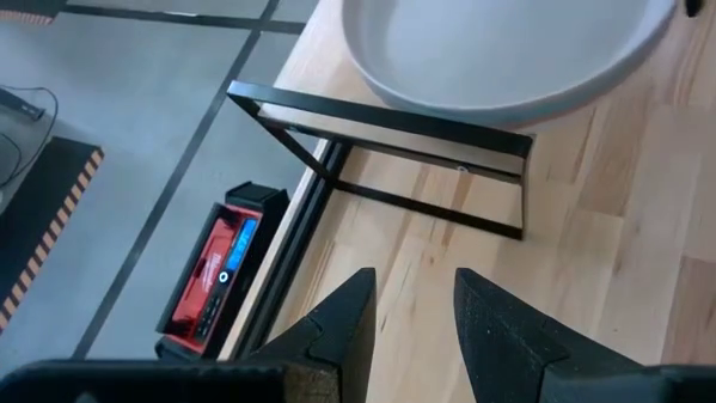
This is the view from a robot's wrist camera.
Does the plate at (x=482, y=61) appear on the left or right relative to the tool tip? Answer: right
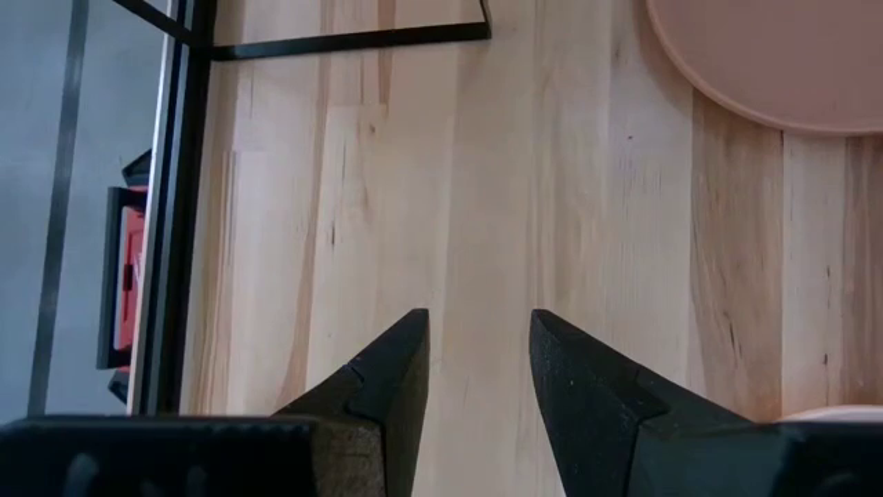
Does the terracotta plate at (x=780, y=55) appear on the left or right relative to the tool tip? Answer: right
